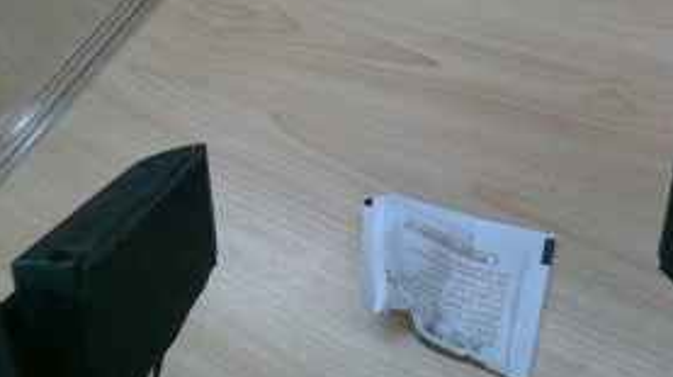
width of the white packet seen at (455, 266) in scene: 2.3in
